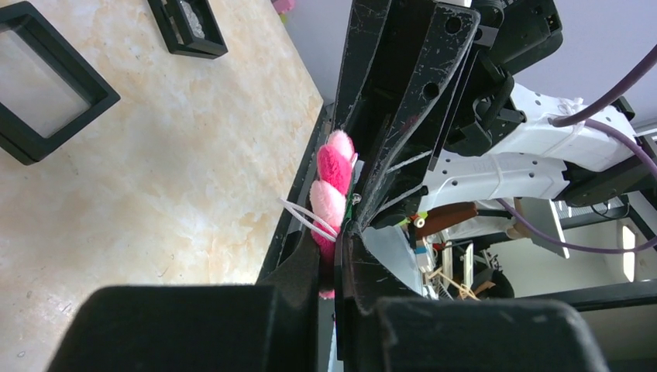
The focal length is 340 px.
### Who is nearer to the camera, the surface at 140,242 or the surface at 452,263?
The surface at 140,242.

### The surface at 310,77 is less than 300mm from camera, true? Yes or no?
No.

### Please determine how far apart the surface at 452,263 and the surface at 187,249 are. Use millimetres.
3646mm.

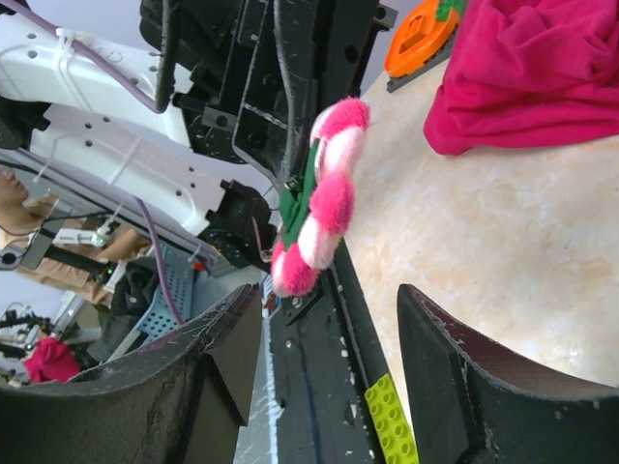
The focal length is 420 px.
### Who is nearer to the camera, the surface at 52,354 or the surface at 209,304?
The surface at 209,304.

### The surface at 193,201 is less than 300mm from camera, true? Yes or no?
No.

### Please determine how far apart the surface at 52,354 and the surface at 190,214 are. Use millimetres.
2610mm.

